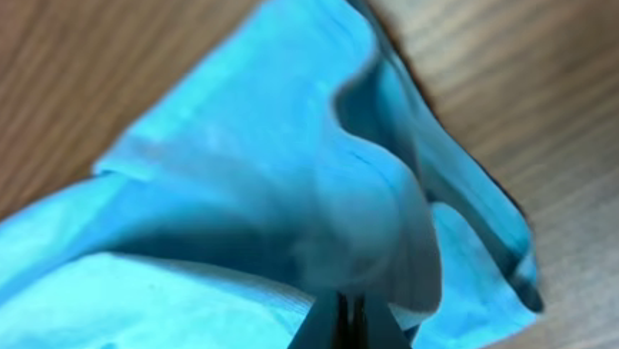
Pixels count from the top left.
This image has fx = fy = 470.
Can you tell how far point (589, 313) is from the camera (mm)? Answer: 196 millimetres
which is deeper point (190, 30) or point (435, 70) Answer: point (190, 30)
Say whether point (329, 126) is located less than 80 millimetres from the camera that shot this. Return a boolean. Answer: false
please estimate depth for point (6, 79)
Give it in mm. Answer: 266 millimetres
